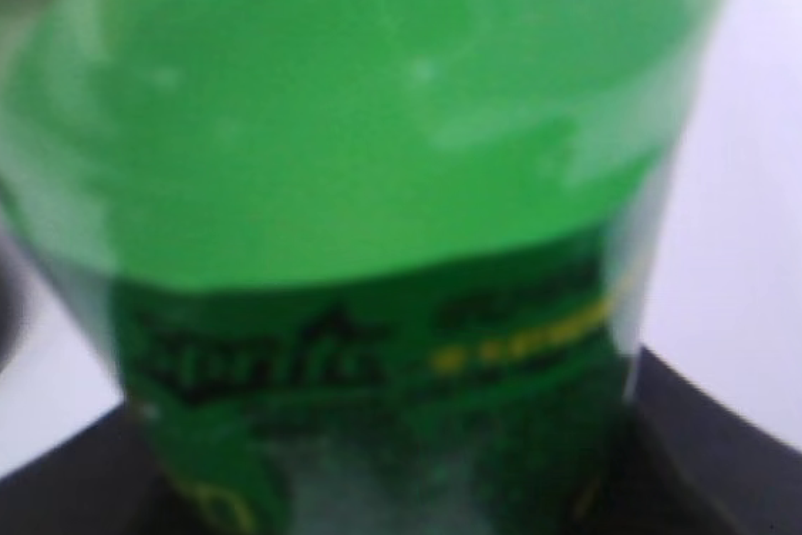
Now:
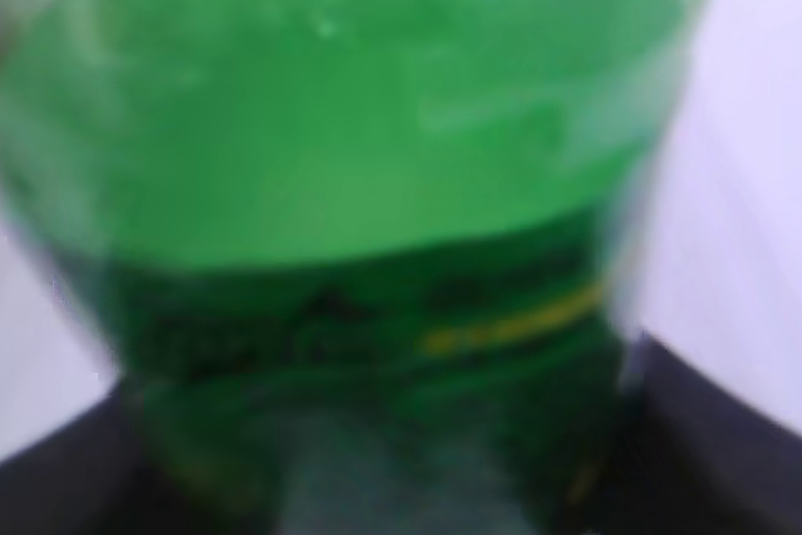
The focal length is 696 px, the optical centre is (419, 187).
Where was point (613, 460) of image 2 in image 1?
on the gripper
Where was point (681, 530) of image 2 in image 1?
on the gripper
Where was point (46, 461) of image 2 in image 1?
on the gripper
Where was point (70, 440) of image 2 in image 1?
on the gripper
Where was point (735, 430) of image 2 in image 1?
on the gripper
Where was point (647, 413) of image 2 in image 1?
on the gripper
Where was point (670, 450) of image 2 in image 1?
on the gripper
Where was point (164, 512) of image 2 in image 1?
on the gripper
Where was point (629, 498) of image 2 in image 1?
on the gripper
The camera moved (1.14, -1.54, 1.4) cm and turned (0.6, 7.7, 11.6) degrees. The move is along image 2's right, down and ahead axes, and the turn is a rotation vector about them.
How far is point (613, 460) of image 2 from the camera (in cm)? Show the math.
In image 1: it moves with the camera, so can't triangulate
Depth ≈ 9.3 cm
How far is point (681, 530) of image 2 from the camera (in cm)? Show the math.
In image 1: it moves with the camera, so can't triangulate
Depth ≈ 7.0 cm
